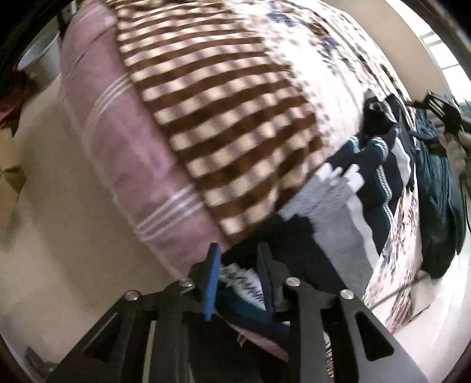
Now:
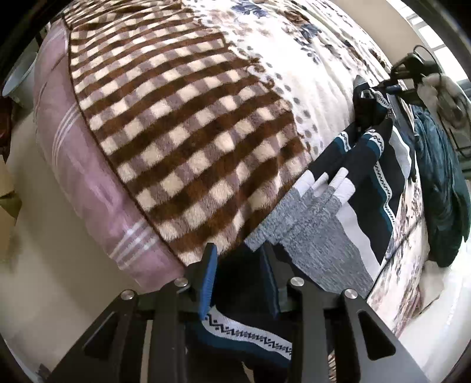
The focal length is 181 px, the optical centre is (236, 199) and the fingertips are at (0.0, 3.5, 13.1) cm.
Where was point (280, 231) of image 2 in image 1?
[306, 206]
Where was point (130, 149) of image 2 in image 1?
[186, 122]
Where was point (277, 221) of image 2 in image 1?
[304, 198]
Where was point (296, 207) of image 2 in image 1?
[319, 190]
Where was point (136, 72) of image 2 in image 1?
[192, 58]
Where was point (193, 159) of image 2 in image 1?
[242, 139]
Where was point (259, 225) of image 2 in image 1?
[290, 200]
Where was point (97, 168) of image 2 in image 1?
[147, 136]
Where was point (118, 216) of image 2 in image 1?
[164, 182]
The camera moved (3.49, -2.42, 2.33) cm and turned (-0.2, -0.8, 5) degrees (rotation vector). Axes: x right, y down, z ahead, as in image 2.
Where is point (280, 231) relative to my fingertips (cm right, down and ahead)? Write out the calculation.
Match in image 1: (306, 206)
Lens distortion: small
Without the rotation = (306, 206) rotated by (0.2, 0.8, -5) degrees = (309, 199)
Shift in y = 199 - 231 = -32 px
Pixels from centre = 199 - 199 = 0 px
Depth = (focal length * move down - pixels from centre * move ahead) / shift = (181 * (-2.42) - 0 * 2.33) / (-32) = (-438.02 - 0) / (-32) = -438.02 / (-32) = 13.7 cm
Right of the camera = (x - centre x) * depth / focal length = (280 - 236) * 13.7 / 181 = 3.3 cm
Down from the camera = (y - centre y) * depth / focal length = (231 - 199) * 13.7 / 181 = 2.4 cm
From the fingertips = (right, down, depth) - fingertips = (3.3, 2.4, 13.7) - (0.0, 3.5, 13.1) = (3.3, -1.1, 0.6) cm
Would closing now pinch that exact spot? maybe
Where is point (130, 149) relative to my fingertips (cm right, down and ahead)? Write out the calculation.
Match in image 1: (186, 122)
Lens distortion: too large to triangulate
Depth: about 11.7 cm
Right of the camera: about -8.1 cm
Down from the camera: about -3.8 cm
From the fingertips = (right, down, depth) - fingertips = (-8.1, -3.8, 11.7) - (0.0, 3.5, 13.1) = (-8.1, -7.3, -1.4) cm
Would closing now pinch that exact spot? no
